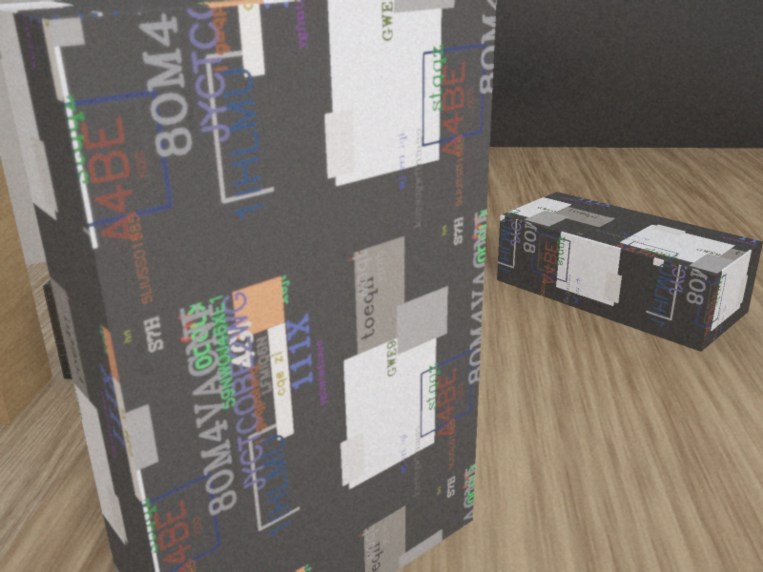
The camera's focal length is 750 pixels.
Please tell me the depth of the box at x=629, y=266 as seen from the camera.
approximately 60.8 cm
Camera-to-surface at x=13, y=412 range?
approximately 193.3 cm
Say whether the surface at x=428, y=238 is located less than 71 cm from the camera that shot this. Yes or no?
yes
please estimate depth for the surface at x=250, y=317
approximately 27.8 cm
